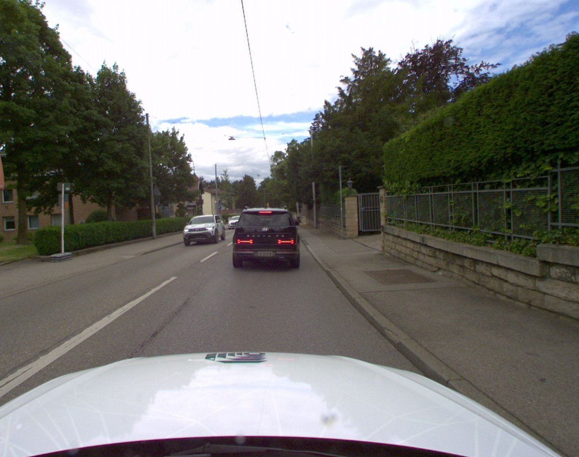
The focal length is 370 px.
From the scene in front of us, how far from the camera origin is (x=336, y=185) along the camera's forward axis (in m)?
20.7

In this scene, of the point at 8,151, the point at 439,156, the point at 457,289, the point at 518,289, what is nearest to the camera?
the point at 518,289

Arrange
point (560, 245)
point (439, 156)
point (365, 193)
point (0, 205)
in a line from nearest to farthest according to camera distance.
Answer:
point (560, 245)
point (439, 156)
point (365, 193)
point (0, 205)

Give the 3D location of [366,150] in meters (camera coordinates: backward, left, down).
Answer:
(-19.86, -3.80, -4.02)

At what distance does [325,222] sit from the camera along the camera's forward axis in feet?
87.5

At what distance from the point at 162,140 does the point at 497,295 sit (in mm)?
35277

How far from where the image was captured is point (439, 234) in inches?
316

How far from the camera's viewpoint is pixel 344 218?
65.4 ft

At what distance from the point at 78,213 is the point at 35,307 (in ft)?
112

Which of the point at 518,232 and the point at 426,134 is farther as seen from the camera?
the point at 426,134

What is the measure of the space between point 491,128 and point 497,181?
2.66 feet

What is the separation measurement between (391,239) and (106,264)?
956cm

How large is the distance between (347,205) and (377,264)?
334 inches

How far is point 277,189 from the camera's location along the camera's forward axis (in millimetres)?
66662

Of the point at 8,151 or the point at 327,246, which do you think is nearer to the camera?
the point at 327,246

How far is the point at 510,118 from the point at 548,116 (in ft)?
2.03

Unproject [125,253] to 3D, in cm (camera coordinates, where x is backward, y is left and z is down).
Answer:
(-1560, 739, 114)

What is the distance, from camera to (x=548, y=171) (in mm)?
5137

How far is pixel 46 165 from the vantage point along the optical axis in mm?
24411

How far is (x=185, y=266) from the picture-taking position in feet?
34.8

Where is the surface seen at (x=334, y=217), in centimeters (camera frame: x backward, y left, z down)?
(-2301, -248, -66)

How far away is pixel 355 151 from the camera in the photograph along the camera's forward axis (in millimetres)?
20282

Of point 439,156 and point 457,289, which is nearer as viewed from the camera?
point 457,289
